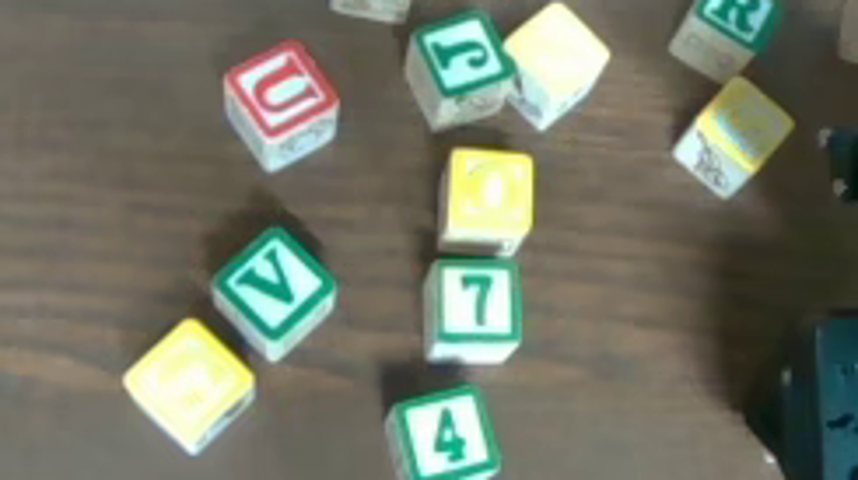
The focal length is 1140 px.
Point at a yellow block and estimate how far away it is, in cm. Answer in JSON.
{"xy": [488, 176], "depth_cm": 40.5}
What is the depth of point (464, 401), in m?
0.381
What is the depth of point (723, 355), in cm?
43.8
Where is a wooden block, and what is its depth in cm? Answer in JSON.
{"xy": [190, 383], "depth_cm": 36.3}
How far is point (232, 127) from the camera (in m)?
0.423
